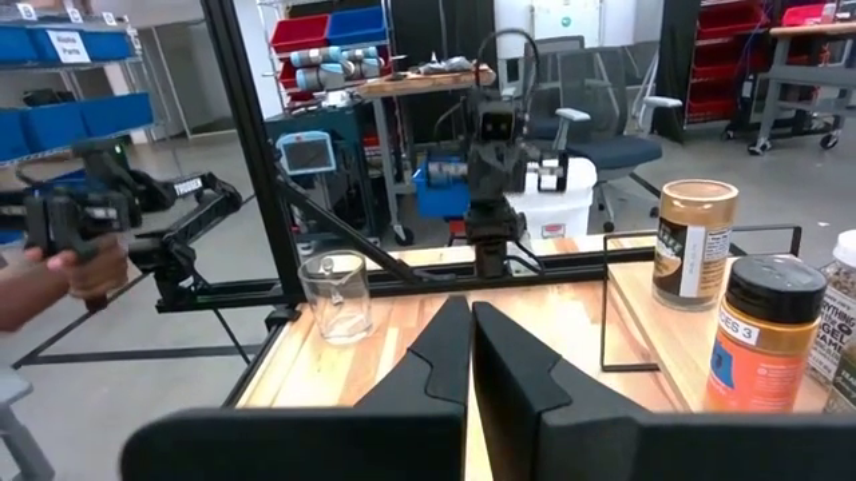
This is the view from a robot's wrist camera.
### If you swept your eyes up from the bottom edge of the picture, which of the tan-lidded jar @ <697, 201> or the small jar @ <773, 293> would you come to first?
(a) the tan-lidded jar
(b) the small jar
b

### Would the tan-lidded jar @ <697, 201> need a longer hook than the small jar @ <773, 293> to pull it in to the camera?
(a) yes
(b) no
a

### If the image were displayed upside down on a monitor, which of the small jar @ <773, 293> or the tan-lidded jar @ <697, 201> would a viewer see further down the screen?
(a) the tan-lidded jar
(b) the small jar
a

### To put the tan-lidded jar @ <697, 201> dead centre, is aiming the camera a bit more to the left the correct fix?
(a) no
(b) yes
a

